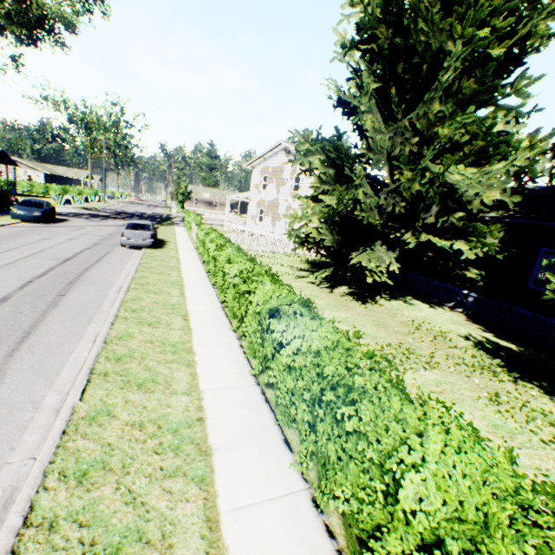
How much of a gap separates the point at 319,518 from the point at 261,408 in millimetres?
1900

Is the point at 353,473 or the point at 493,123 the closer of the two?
the point at 353,473

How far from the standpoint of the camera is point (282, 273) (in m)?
16.1

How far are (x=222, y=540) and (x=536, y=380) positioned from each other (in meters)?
9.08

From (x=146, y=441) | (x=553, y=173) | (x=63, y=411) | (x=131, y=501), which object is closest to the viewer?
(x=131, y=501)

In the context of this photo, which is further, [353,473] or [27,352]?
[27,352]

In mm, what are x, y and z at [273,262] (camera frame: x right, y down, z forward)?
(-272, -1060, 19375)

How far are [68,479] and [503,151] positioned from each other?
1357cm

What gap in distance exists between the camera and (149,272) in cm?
1226

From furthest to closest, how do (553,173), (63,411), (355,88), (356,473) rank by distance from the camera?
(355,88) → (553,173) → (63,411) → (356,473)

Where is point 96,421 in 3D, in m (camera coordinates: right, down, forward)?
(-2.72, 2.17, 4.17)

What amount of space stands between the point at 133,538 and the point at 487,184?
1205 centimetres

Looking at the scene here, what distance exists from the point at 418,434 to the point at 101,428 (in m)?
4.23

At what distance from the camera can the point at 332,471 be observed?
334 centimetres

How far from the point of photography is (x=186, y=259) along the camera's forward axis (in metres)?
15.9

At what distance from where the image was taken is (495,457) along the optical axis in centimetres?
251

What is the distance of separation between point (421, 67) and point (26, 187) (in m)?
69.1

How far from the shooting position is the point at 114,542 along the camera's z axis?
279 centimetres

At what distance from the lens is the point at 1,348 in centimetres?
576

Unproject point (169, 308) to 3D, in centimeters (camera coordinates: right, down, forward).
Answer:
(-340, 97, 873)

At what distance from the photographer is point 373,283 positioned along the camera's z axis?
14453 mm

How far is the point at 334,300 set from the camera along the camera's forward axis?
1243 cm

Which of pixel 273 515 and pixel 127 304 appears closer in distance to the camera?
pixel 273 515
